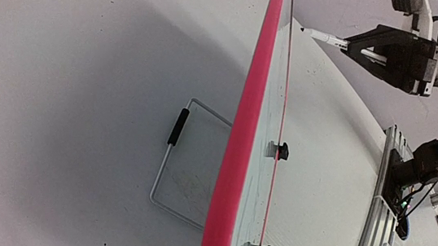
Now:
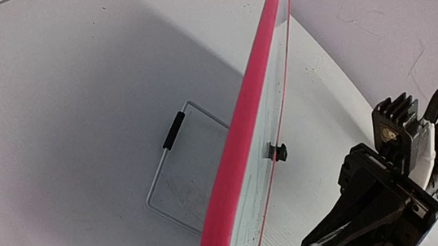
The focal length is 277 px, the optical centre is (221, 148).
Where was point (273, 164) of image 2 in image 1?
[275, 163]
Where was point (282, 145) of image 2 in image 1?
[284, 144]
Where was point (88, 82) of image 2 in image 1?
[95, 75]
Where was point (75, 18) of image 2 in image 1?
[83, 10]
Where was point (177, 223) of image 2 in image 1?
[181, 217]
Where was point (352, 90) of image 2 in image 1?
[352, 94]
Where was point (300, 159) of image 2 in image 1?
[301, 158]
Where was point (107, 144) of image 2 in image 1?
[113, 137]
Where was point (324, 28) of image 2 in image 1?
[325, 32]
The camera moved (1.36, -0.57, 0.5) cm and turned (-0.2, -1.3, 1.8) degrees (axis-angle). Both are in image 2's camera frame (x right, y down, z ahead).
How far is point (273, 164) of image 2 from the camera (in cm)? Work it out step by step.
Same point in image 1: (275, 163)
Lens distortion: small
Without the rotation = (275, 163) rotated by (0.2, 1.3, -1.8) degrees = (282, 160)
Shift in x = 282 - 273 = 9 px, too small to triangulate
Depth ≈ 41.5 cm
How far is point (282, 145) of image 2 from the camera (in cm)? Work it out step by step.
Same point in image 1: (284, 144)
Lens distortion: small
Without the rotation = (284, 144) rotated by (0.2, 1.3, -1.8) degrees = (290, 141)
Shift in x = 290 - 282 = 8 px, too small to triangulate
Depth ≈ 42.7 cm
